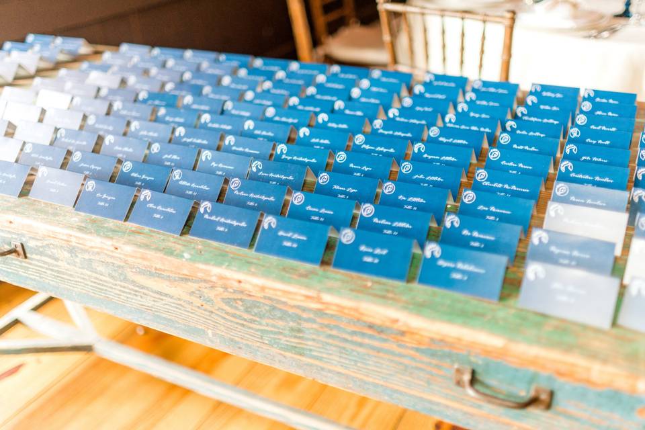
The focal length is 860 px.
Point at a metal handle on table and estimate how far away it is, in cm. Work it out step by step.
Pixel: (532, 400)
Edges: (455, 380), (550, 405)
Size in the image = √((550 − 455)² + (405 − 380)²) = 98 px
Physical size ≈ 9.4 cm
Depth = focal length × physical size ÷ size in the image = 860 × 9.4 ÷ 98 = 82.5 cm
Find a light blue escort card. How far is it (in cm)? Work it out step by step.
Pixel: (570, 293)
Edges: (523, 283), (615, 304)
Size in the image = √((615 − 523)² + (304 − 283)²) = 94 px
Physical size ≈ 8.8 cm
Depth = focal length × physical size ÷ size in the image = 860 × 8.8 ÷ 94 = 80.5 cm
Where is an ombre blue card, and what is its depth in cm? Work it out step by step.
Pixel: (571, 250)
Edges: (529, 242), (613, 259)
Size in the image = √((613 − 529)² + (259 − 242)²) = 86 px
Physical size ≈ 8.3 cm
Depth = focal length × physical size ÷ size in the image = 860 × 8.3 ÷ 86 = 83.0 cm
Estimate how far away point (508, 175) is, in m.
0.938
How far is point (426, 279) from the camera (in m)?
0.856
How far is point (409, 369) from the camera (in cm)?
88.6
